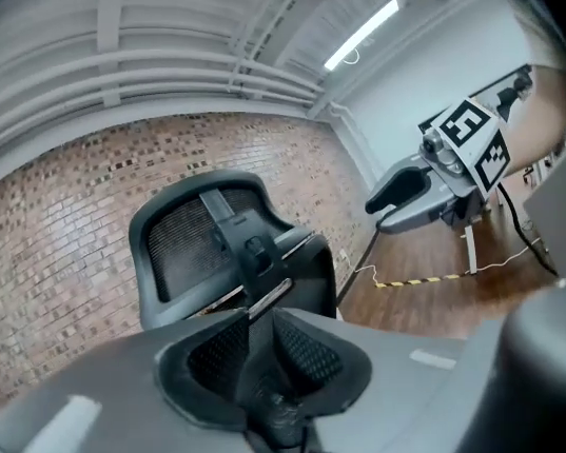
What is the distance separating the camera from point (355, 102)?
97.64 inches

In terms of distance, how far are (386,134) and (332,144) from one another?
3.349 ft

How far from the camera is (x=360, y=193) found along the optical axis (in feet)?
9.474

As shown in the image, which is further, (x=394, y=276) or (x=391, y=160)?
(x=391, y=160)

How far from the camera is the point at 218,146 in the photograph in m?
1.254

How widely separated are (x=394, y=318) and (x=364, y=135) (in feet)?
9.624

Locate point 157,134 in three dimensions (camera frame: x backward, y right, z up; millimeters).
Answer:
(-933, -967, 753)

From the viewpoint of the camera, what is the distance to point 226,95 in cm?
147.6

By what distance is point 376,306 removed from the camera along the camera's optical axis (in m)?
1.534

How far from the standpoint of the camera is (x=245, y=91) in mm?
1422

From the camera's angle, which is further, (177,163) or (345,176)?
(345,176)

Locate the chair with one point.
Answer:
(194, 252)

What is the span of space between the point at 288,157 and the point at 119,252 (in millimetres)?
1815

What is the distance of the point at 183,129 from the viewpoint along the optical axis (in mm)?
1091

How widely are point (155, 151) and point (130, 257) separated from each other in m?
0.790

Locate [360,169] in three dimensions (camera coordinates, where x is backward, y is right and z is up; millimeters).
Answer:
(-3173, 1667, 1217)

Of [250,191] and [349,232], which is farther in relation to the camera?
[349,232]

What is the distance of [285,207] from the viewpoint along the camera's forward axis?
1520mm
